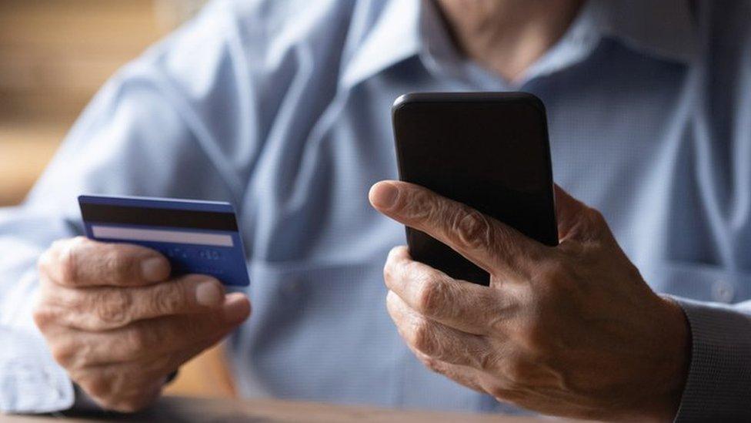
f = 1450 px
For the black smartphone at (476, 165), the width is 8.3 centimetres.
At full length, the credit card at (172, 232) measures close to 9.1 centimetres.
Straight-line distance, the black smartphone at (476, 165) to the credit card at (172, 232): 16.9 centimetres.
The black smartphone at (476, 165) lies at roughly 69.8 centimetres from the camera.
